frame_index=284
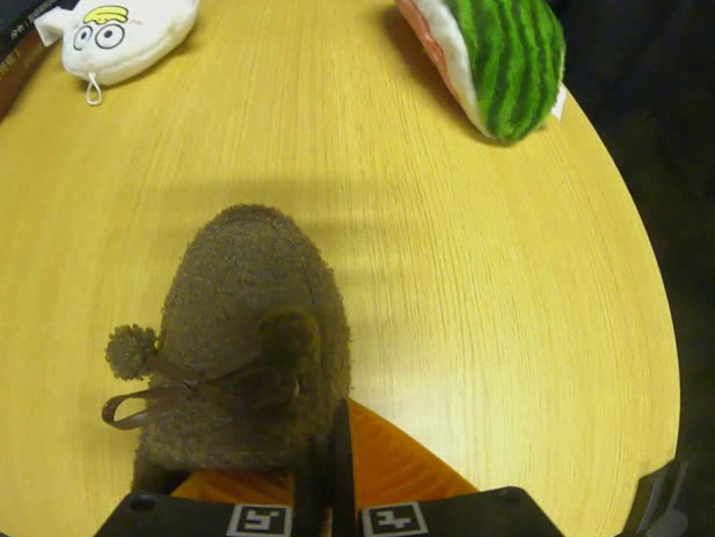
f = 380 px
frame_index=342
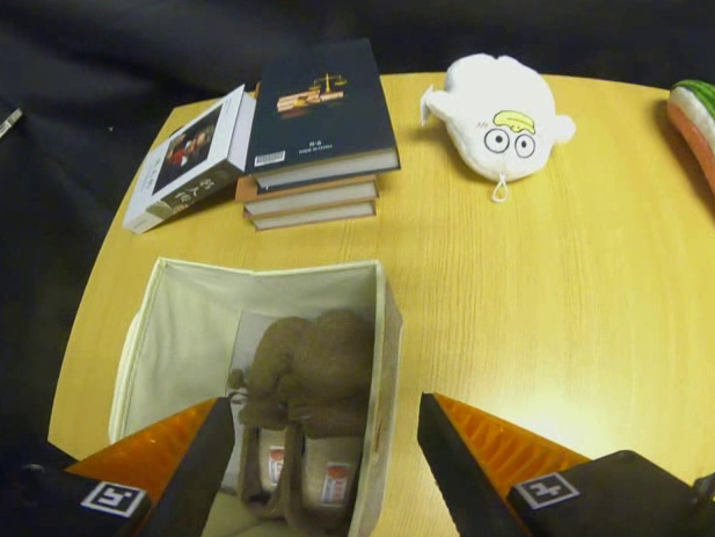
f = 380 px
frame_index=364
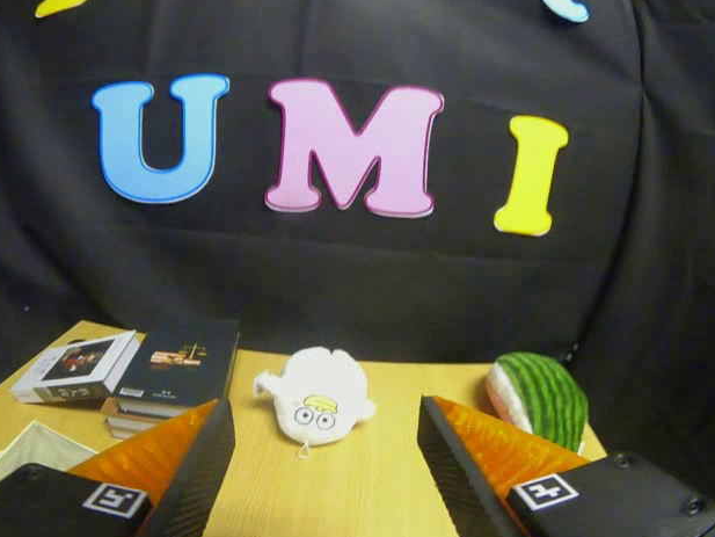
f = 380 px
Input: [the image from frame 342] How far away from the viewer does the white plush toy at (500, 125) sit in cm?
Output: 38.8 centimeters
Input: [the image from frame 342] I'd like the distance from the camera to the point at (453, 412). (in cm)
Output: 13.2 centimeters
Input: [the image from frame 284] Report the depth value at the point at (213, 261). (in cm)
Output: 14.4 centimeters
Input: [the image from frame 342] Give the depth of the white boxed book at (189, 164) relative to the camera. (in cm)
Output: 47.5 centimeters
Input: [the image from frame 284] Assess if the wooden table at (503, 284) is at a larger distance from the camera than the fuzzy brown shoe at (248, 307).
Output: yep
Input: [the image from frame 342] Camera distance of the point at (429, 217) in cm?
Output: 46.2 centimeters
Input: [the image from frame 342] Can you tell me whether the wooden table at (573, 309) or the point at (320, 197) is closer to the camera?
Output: the wooden table at (573, 309)
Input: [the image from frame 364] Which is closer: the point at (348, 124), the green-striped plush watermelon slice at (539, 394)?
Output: the green-striped plush watermelon slice at (539, 394)
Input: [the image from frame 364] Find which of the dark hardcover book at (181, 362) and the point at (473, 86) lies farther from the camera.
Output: the point at (473, 86)
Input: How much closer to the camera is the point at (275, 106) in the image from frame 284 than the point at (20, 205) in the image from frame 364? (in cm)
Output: 42.5 centimeters
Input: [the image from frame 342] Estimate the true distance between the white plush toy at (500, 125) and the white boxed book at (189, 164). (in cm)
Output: 40.9 centimeters
